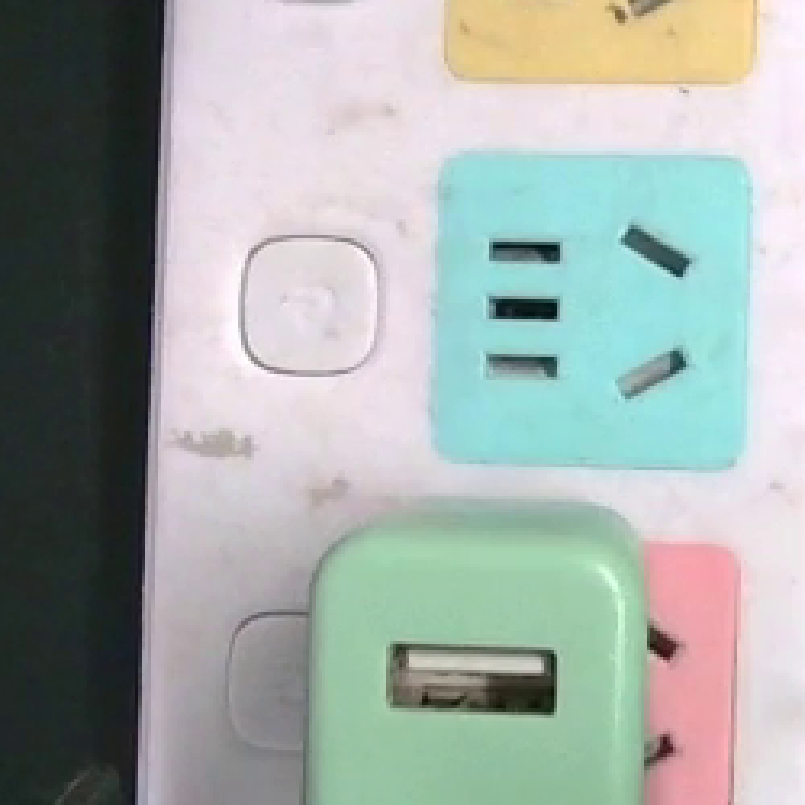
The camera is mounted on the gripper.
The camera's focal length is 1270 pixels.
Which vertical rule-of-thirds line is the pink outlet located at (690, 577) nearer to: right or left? right
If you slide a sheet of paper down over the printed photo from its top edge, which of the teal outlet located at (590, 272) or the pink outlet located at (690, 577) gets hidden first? the teal outlet
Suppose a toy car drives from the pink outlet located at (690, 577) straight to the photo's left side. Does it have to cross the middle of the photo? yes
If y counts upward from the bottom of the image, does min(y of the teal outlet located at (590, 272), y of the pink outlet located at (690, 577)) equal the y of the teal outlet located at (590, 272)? no
